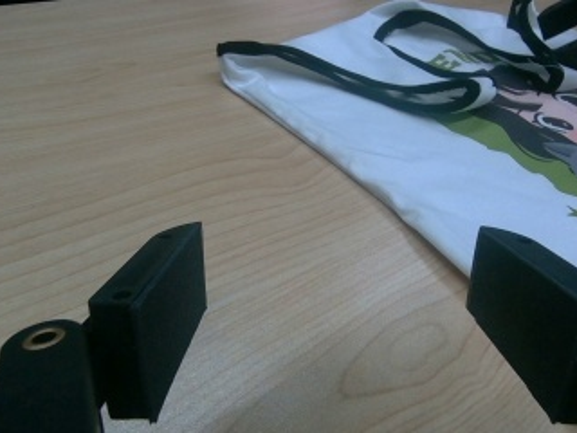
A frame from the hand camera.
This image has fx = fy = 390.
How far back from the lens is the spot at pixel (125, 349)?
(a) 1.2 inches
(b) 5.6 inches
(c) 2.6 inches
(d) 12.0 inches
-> c
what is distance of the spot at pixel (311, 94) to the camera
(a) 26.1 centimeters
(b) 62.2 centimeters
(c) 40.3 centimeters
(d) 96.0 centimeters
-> a
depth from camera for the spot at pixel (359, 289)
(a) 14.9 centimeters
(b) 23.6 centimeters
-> a
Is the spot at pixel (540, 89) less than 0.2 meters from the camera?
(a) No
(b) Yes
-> a
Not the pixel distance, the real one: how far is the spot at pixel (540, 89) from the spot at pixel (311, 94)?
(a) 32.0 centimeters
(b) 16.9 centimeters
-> b
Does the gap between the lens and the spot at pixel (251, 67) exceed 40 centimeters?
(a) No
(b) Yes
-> a
